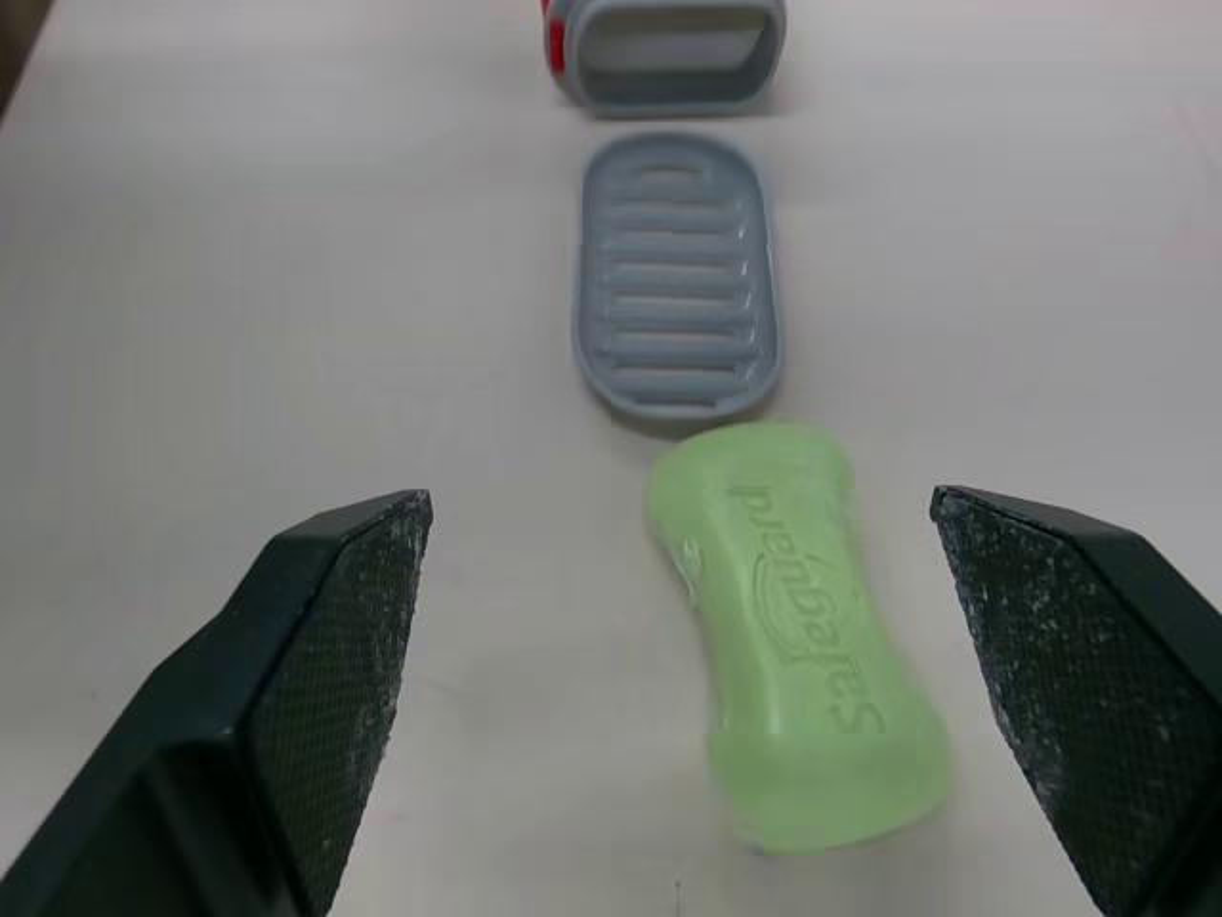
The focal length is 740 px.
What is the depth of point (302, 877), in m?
0.064
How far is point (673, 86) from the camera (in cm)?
23.4
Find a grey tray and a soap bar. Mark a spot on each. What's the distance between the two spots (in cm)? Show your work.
Grey tray: at (676, 314), depth ~ 20.3 cm
Soap bar: at (829, 749), depth ~ 13.1 cm
Difference in the image plane ~ 9.4 cm
Depth difference = 20.3 - 13.1 = 7.2 cm
Distance = sqrt(difference in the image plane**2 + depth difference**2) = sqrt(9.4**2 + 7.2**2) = 11.8 cm
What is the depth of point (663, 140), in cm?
23.0
